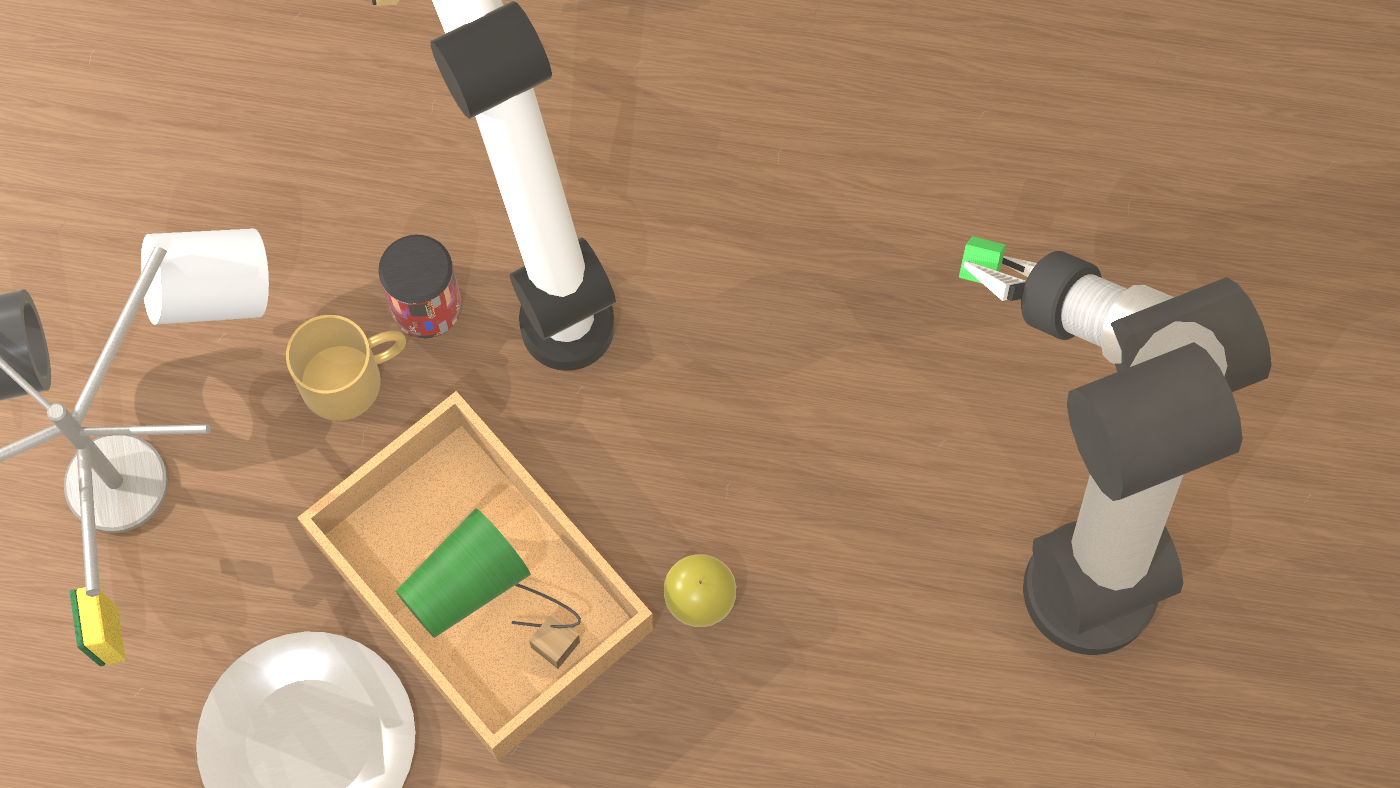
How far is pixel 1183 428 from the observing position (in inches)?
72.23

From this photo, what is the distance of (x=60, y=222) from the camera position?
238.7 centimetres

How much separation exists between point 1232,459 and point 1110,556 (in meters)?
0.325

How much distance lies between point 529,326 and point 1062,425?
0.558 meters

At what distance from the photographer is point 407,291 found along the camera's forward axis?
7.379ft

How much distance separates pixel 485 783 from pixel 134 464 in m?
0.484

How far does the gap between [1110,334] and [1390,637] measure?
479mm

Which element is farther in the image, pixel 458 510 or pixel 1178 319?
pixel 458 510

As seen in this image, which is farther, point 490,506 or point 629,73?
point 629,73

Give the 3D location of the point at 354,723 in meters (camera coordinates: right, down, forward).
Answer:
(-0.339, 0.323, 2.218)

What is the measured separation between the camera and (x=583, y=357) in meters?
2.312

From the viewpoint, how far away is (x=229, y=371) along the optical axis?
2337mm

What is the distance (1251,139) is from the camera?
243.3cm

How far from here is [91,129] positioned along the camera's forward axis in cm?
242.2

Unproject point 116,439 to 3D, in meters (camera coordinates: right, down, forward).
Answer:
(-0.593, 0.046, 2.297)

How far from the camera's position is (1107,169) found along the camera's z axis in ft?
7.939

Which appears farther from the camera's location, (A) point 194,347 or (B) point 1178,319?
(A) point 194,347
